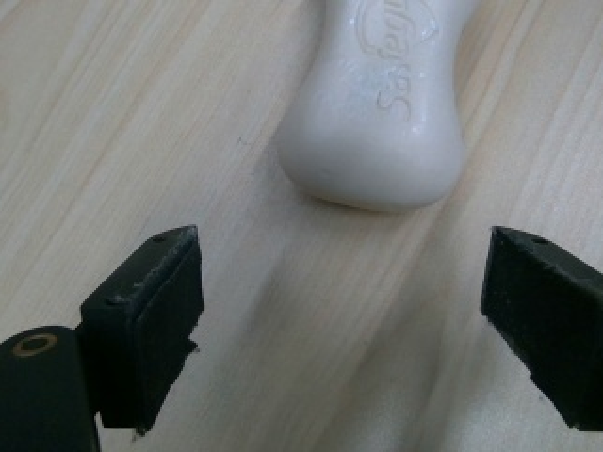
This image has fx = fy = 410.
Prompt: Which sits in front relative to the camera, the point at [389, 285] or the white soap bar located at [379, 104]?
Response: the white soap bar located at [379, 104]

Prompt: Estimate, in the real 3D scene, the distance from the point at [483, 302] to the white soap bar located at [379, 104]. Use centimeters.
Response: 5.5 cm

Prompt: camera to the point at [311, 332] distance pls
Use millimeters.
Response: 126 mm

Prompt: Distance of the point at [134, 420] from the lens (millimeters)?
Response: 69 mm

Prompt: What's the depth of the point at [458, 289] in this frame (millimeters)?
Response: 123 mm

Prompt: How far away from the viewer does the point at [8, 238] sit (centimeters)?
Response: 14.4 cm

